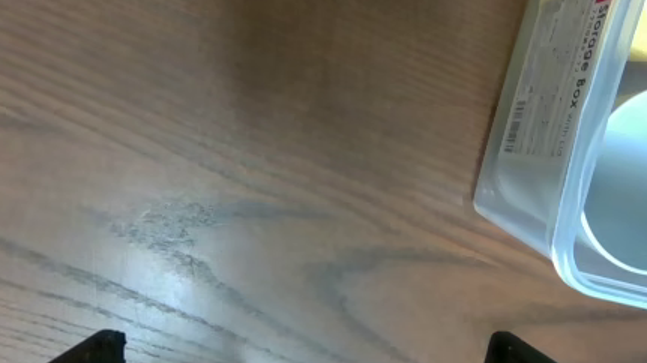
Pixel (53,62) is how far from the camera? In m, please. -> The camera is 0.236m from pixel (53,62).
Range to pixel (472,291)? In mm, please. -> Looks like 289mm.
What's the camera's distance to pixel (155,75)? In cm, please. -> Estimated at 24.5cm.
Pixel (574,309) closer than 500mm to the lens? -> Yes
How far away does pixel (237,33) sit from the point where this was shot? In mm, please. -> The depth is 248mm.
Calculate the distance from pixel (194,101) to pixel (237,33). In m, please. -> Roughly 0.041m.
